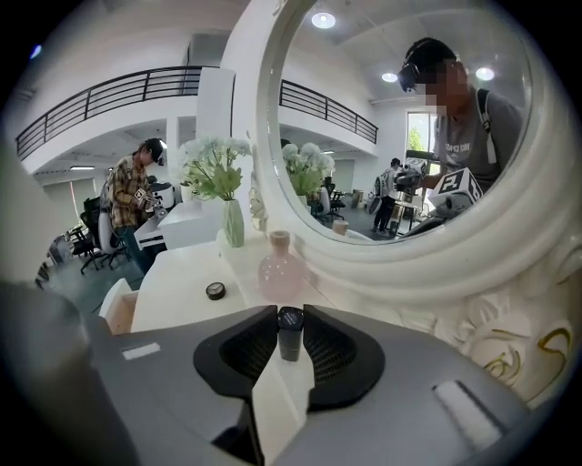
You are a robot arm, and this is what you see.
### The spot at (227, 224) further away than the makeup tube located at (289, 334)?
Yes

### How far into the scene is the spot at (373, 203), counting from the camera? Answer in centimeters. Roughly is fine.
Depth: 340cm.

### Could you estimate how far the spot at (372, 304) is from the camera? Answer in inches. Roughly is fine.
5in or so.

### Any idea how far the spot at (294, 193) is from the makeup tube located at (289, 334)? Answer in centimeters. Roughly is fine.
They're about 28cm apart.

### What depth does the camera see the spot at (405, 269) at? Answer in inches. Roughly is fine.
I'd say 4in.

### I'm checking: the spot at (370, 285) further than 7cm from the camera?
Yes

